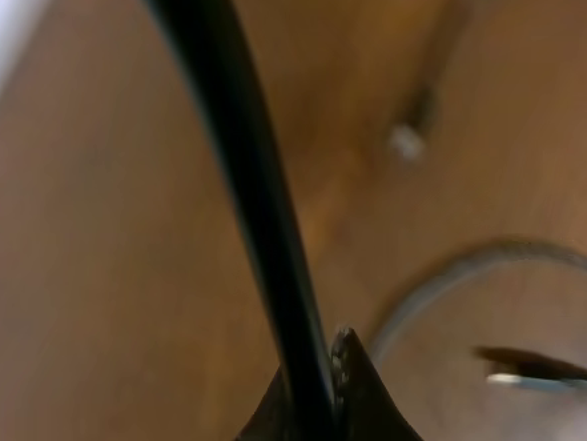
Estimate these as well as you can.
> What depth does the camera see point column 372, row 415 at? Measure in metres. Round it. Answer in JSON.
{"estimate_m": 0.06}
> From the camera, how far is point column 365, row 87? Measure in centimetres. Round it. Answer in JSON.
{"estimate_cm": 29}
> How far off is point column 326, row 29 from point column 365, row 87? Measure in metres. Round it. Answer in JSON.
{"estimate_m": 0.06}
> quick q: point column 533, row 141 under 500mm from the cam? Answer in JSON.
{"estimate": true}
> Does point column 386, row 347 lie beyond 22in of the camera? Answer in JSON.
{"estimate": false}
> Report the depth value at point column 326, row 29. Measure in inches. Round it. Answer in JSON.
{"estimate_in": 12}
